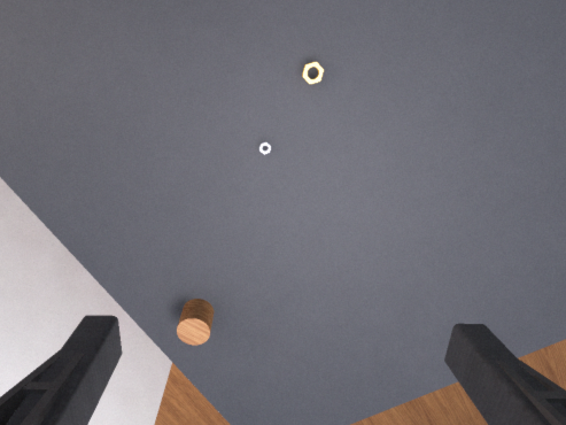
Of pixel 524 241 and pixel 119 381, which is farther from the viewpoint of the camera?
pixel 119 381

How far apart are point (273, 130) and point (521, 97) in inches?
8.93

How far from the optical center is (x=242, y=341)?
1.478ft

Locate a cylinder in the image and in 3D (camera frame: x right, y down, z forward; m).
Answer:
[195, 322], at (-0.094, 0.118, 0.392)

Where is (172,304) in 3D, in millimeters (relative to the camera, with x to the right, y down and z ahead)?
(-129, 108, 425)

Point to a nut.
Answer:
[318, 76]

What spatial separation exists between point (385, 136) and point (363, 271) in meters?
0.15

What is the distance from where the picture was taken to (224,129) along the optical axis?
0.35 metres

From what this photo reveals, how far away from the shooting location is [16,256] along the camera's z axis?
643 mm

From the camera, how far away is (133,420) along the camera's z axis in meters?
0.69

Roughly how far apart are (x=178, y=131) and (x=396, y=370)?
15.40 inches

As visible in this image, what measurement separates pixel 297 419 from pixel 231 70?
0.45 meters

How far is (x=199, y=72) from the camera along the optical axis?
33.4 centimetres

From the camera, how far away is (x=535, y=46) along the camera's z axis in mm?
345

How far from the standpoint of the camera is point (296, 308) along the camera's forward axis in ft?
1.43

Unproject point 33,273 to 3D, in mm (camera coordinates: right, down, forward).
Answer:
(-461, 113, 658)

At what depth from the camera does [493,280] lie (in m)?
0.43
